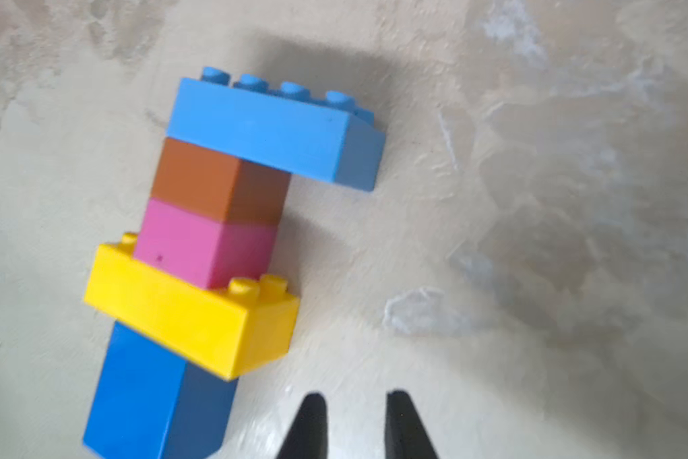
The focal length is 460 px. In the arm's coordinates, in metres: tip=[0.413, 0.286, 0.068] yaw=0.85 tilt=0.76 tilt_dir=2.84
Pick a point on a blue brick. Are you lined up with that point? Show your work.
Blue brick: pixel (158, 415)
Spot straight below the gripper: (417, 375)
Offset right in the picture ≈ -0.073 m
Offset up in the picture ≈ -0.011 m
Picture right, in the arm's axes = (cos(yaw), sin(yaw)) = (cos(0.85), sin(0.85)) = (0.660, 0.751)
Picture up, in the arm's axes = (-sin(yaw), cos(yaw)) = (-0.751, 0.660)
Move = offset right × picture right + offset up × picture up = -0.073 × (0.660, 0.751) + (-0.011) × (-0.751, 0.660) = (-0.040, -0.062) m
Target = tip + move = (0.413, 0.286) + (-0.040, -0.062) = (0.373, 0.224) m
Distance to move = √((-0.040)² + (-0.062)²) = 0.074 m
Lined up (within 0.02 m)? 0.074 ≥ 0.02, so no
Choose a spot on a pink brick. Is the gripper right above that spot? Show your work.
Pink brick: pixel (208, 252)
Spot straight below the gripper: (417, 375)
Offset right in the picture ≈ -0.057 m
Offset up in the picture ≈ 0.034 m
Picture right, in the arm's axes = (cos(yaw), sin(yaw)) = (cos(0.85), sin(0.85)) = (0.660, 0.751)
Picture up, in the arm's axes = (-sin(yaw), cos(yaw)) = (-0.751, 0.660)
Move = offset right × picture right + offset up × picture up = -0.057 × (0.660, 0.751) + 0.034 × (-0.751, 0.660) = (-0.063, -0.020) m
Target = tip + move = (0.413, 0.286) + (-0.063, -0.020) = (0.350, 0.266) m
Distance to move = √((-0.063)² + (-0.020)²) = 0.066 m
Lined up (within 0.02 m)? 0.066 ≥ 0.02, so no
